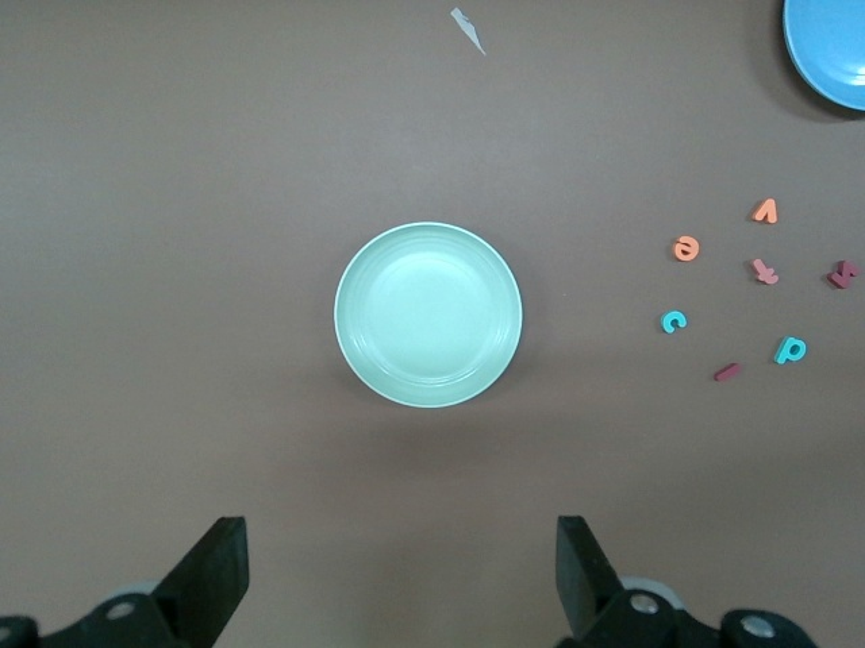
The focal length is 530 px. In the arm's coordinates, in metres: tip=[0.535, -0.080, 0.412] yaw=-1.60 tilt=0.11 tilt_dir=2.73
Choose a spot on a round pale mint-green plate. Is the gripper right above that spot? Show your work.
Round pale mint-green plate: at (427, 309)
Going straight down, the gripper lands at: (443, 314)
Error right in the picture ≈ -0.017 m
Error up in the picture ≈ 0.006 m
Picture right, in the arm's axes = (cos(yaw), sin(yaw)) = (cos(-1.60), sin(-1.60)) = (-0.029, -1.000)
Picture up, in the arm's axes = (-sin(yaw), cos(yaw)) = (1.000, -0.029)
Move = error right * picture right + error up * picture up = -0.017 * (-0.029, -1.000) + 0.006 * (1.000, -0.029) = (0.006, 0.017) m
Goal = tip + move = (0.535, -0.080) + (0.006, 0.017) = (0.541, -0.063) m
Distance to move = sqrt(0.006^2 + 0.017^2) = 0.018 m
Lined up (within 0.02 m)? 0.018 < 0.02, so yes
